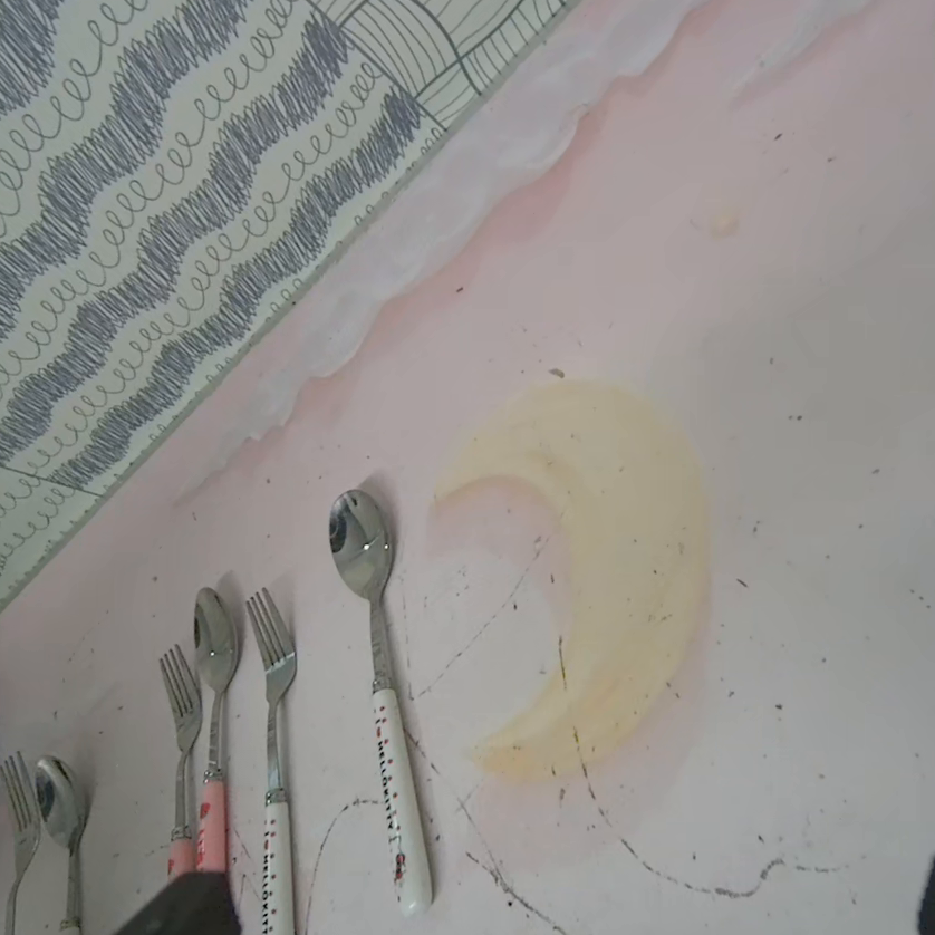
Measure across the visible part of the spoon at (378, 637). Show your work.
Real size ≈ 17.3 cm
Opposite edges: (351, 490), (429, 903)
Size in pixels = √((429 - 351)² + (903 - 490)²) = 420 px
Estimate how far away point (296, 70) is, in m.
0.425
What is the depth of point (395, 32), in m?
0.425
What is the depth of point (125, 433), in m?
0.579
